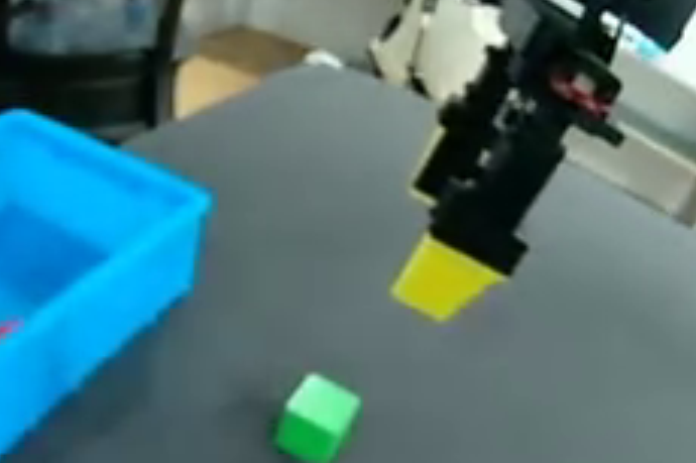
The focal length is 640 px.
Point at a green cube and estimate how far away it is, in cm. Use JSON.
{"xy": [316, 422], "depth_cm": 31.2}
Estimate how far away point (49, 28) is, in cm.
103.6
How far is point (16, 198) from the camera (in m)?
0.427
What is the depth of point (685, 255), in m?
0.664
